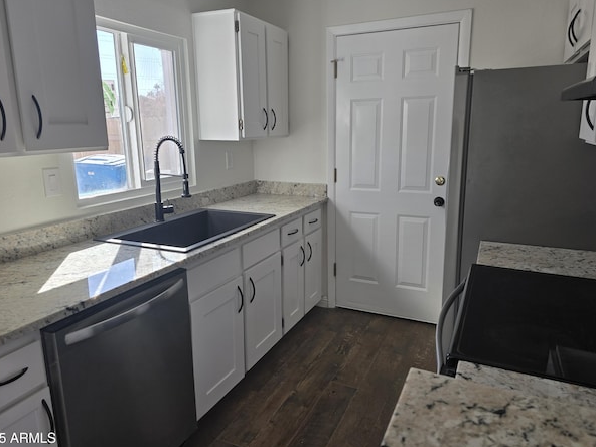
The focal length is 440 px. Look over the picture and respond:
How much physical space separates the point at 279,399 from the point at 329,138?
6.04 ft

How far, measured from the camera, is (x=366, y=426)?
2128mm

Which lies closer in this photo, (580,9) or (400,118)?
(580,9)

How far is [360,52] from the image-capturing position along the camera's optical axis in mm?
3034

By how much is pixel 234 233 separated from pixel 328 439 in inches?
42.4

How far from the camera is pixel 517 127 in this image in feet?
6.49

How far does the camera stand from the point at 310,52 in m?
3.19

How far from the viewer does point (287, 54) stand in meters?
3.24

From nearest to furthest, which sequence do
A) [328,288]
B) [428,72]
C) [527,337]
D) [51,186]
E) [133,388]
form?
[527,337] → [133,388] → [51,186] → [428,72] → [328,288]

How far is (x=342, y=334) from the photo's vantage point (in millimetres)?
3051

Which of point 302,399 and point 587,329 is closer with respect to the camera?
point 587,329

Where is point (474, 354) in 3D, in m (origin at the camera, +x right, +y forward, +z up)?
(0.38, 0.95, -0.28)

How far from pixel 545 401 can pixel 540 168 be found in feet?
5.01

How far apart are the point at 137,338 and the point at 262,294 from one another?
0.99 meters

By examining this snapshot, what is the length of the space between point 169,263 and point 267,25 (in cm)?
194

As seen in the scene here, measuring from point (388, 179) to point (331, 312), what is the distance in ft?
3.67

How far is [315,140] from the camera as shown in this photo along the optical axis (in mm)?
3304

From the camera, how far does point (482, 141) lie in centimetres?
205

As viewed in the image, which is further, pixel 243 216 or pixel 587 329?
pixel 243 216

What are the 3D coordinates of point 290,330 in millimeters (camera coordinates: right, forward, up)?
(-53, 3048, -747)

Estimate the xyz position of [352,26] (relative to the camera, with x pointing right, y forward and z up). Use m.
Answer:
(0.38, 3.02, 1.37)

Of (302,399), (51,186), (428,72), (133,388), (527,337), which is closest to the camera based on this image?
(527,337)

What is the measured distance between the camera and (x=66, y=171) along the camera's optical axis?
2.01m
